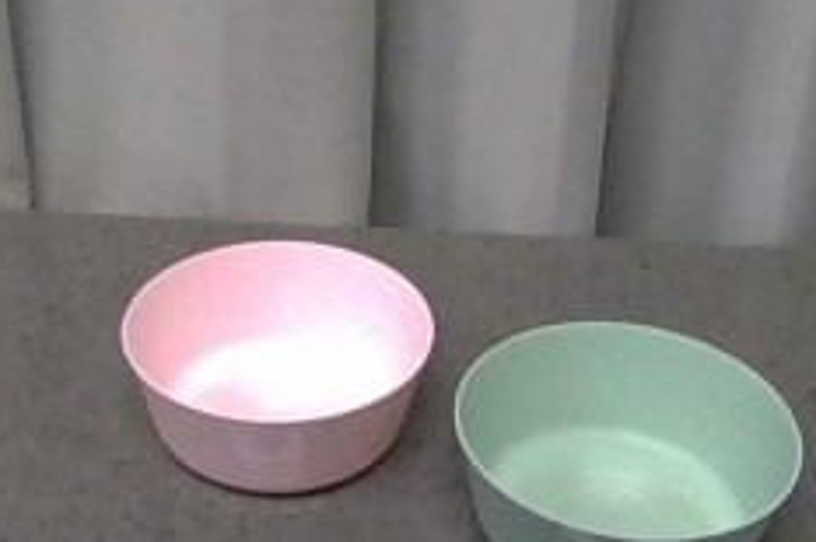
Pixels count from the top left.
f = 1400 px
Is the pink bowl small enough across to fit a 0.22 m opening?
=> Yes
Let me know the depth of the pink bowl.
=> The pink bowl is at a depth of 0.587 m.
